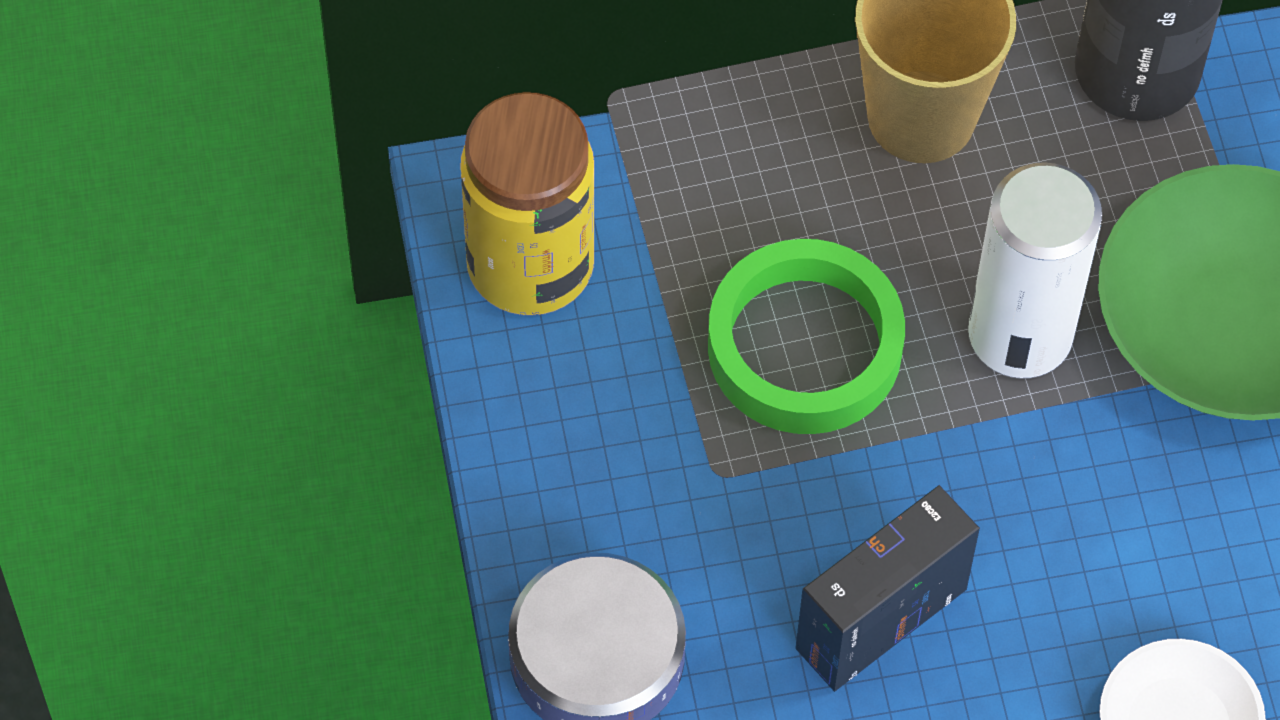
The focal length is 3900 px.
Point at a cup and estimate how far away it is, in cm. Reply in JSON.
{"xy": [930, 56], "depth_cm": 203.4}
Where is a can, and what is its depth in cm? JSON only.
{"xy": [1034, 269], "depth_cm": 186.1}
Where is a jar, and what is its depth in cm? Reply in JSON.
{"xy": [528, 203], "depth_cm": 187.8}
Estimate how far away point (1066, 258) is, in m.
1.853
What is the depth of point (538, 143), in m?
1.886
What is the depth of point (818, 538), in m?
1.928
